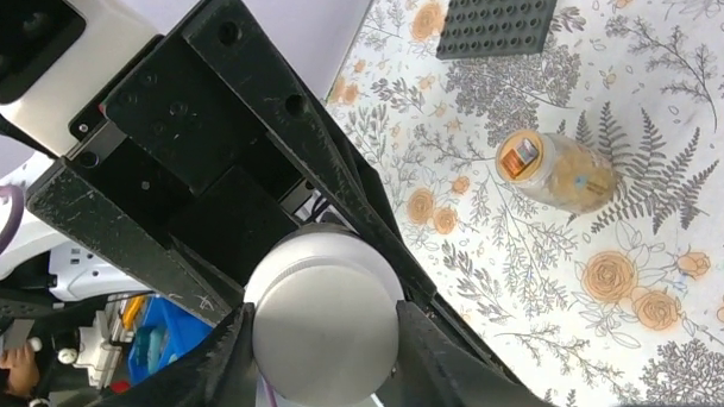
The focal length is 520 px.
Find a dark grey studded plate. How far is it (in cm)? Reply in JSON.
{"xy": [502, 4], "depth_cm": 50.0}
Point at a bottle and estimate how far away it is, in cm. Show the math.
Position in the image: (558, 171)
Edges: (545, 204), (567, 138)
Size in the image = √((567 - 545)² + (204 - 138)²) = 70 px
True size ≈ 4.8 cm
Distance = focal length · true size / size in the image = 520 · 4.8 / 70 = 35.7 cm
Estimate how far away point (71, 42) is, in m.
0.172
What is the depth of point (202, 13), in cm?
17.0
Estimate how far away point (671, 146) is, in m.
0.368
